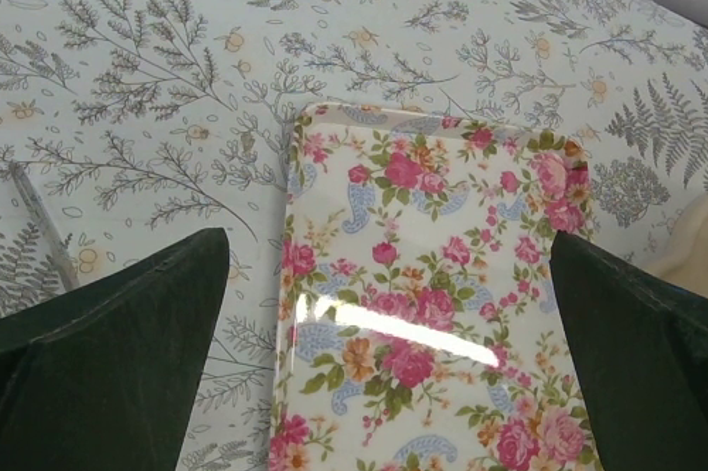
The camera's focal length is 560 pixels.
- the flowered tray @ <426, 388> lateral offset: right: 2.1 cm
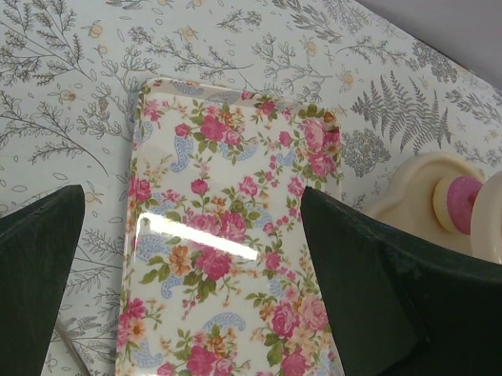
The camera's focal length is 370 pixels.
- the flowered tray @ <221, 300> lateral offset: right: 2.3 cm
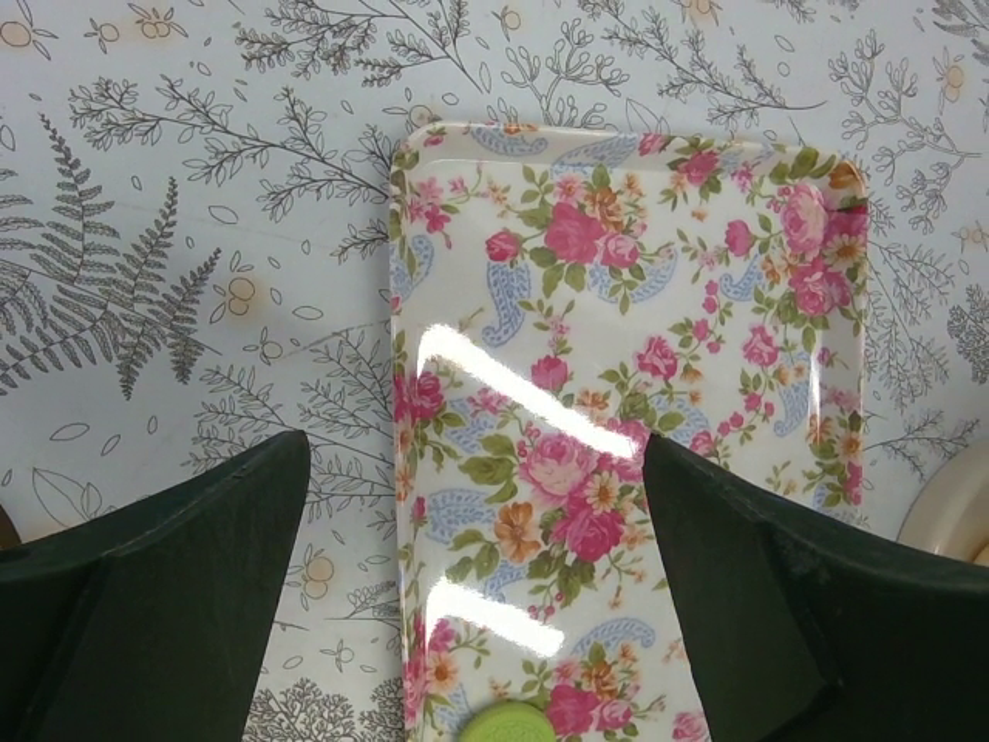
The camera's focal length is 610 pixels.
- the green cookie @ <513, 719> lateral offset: right: 1.4 cm
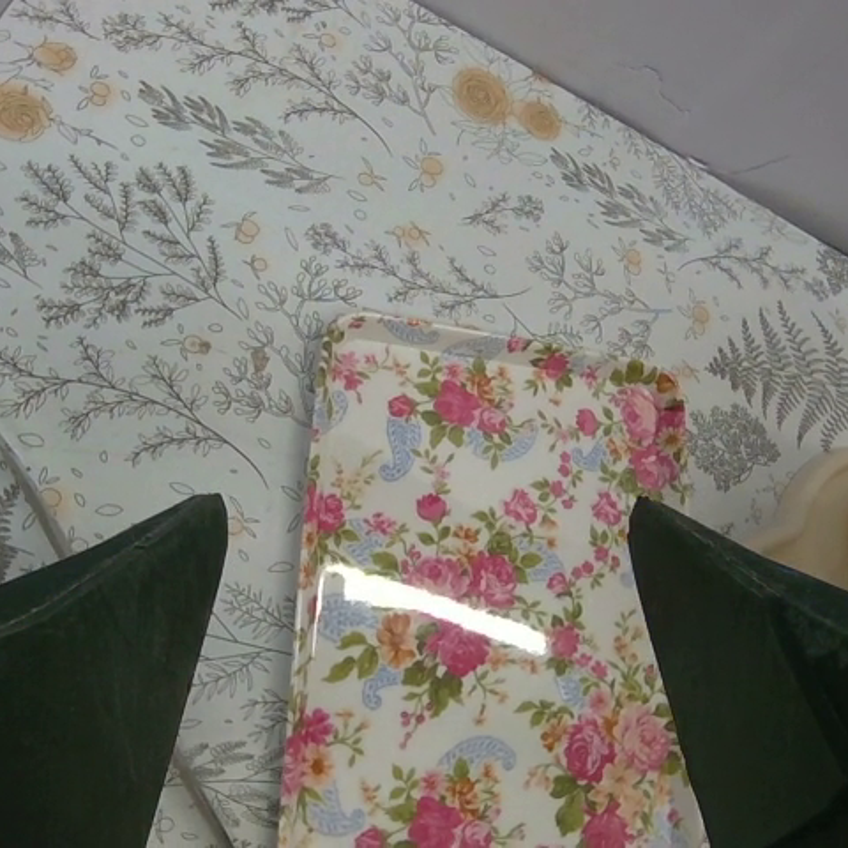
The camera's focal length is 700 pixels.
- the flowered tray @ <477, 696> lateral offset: right: 2.2 cm
